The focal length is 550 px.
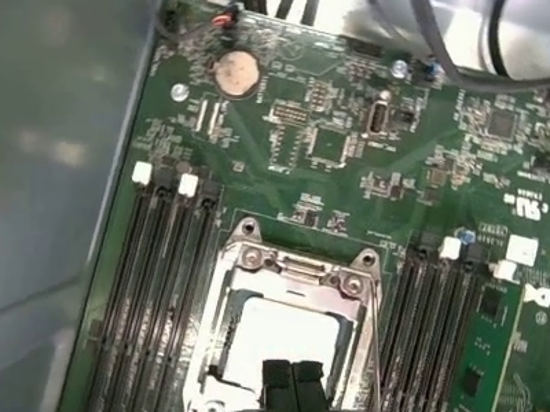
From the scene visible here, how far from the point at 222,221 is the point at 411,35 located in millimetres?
127

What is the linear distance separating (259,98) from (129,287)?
104mm

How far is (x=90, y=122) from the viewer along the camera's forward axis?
20.0 centimetres

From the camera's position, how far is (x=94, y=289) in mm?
247

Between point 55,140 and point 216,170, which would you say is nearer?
point 55,140

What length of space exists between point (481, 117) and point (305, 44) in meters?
0.087

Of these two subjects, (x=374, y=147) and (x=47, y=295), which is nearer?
(x=47, y=295)

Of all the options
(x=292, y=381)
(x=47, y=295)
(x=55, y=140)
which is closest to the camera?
(x=292, y=381)

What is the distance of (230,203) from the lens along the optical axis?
0.248 metres

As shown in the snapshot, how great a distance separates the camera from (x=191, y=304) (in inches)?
9.73

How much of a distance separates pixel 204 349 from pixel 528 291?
0.148 metres

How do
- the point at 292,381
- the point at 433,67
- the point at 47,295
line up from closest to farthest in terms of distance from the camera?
the point at 292,381 < the point at 47,295 < the point at 433,67

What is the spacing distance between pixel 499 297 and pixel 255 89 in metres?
0.137

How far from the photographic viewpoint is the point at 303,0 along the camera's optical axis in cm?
26.1

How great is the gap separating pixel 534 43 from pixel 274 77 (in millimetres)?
128

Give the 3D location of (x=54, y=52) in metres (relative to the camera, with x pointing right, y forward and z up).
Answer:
(-0.064, 0.153, 0.044)

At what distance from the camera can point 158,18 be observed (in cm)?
24.0

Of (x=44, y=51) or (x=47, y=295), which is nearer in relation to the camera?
(x=44, y=51)

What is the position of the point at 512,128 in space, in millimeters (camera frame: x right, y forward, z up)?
(108, 249, 35)

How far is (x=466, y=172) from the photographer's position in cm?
24.9

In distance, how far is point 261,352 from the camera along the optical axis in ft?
0.791

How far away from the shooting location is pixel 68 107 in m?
0.175

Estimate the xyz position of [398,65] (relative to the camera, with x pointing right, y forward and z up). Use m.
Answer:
(0.056, 0.246, 0.064)
